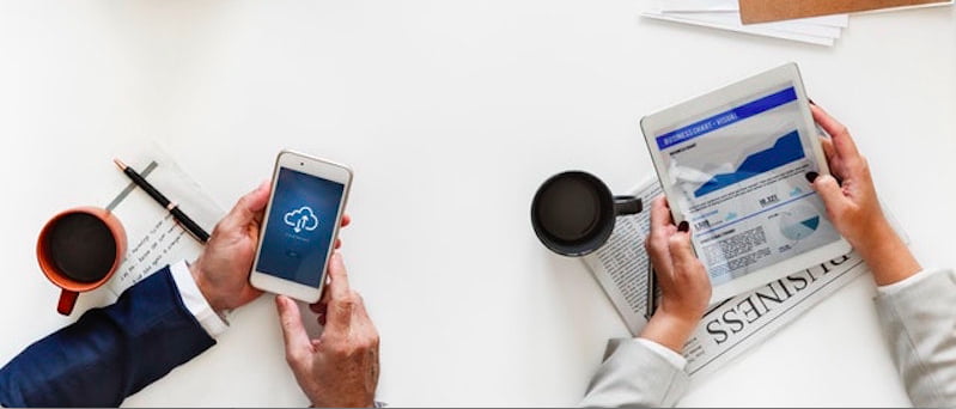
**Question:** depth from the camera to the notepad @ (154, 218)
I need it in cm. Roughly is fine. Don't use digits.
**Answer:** One hundred twenty-five centimetres

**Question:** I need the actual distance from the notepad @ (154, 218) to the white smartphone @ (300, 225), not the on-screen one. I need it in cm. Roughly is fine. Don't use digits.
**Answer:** Seventeen centimetres

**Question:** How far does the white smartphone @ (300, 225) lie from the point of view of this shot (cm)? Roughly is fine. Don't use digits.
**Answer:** One hundred twenty-two centimetres

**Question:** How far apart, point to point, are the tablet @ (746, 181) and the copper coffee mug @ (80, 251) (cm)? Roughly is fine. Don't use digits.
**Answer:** Seventy-one centimetres

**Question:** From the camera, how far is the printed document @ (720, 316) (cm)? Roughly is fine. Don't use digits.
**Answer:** One hundred twenty-seven centimetres

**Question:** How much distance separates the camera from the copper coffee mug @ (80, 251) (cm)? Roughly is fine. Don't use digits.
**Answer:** One hundred twenty-one centimetres

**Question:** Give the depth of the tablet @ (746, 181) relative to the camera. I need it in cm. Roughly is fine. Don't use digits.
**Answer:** One hundred twenty-five centimetres

